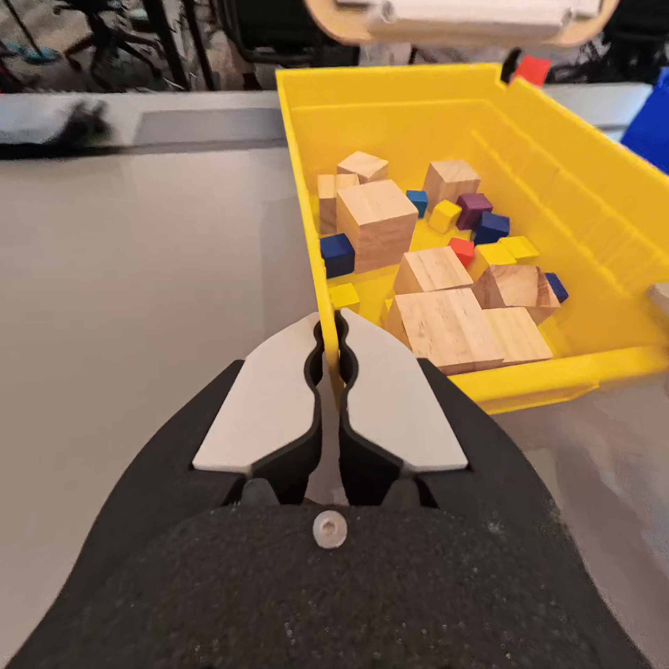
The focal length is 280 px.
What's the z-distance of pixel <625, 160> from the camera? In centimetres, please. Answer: 17.9 centimetres
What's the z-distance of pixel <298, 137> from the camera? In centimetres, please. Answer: 27.6 centimetres
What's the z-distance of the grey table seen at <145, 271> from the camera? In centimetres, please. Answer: 25.8 centimetres
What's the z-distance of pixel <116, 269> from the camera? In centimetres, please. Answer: 25.7 centimetres
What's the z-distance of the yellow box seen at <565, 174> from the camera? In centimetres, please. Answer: 21.5 centimetres
